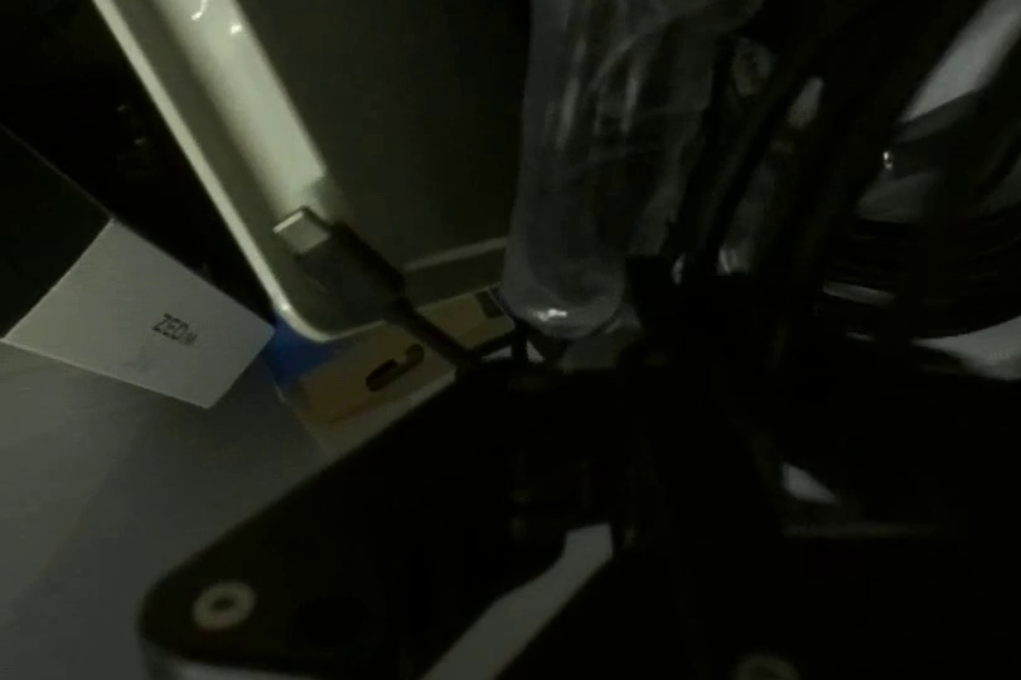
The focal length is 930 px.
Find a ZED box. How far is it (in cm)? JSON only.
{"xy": [139, 317], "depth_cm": 30.3}
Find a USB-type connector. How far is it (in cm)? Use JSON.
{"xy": [347, 267], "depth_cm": 16.7}
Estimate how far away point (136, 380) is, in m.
0.329
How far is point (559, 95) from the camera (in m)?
0.150
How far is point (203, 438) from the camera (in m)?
0.450
